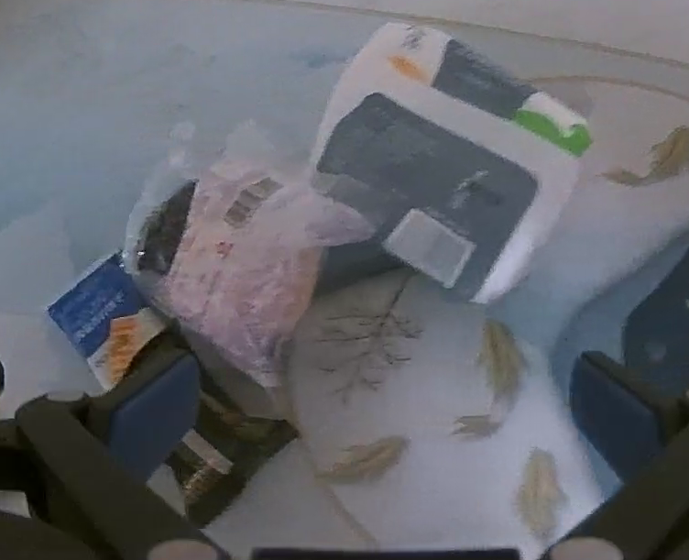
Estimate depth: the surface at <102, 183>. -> about 36.9 centimetres
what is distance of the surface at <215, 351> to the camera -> about 27.2 centimetres
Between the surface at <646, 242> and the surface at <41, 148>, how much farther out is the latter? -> about 12.7 centimetres
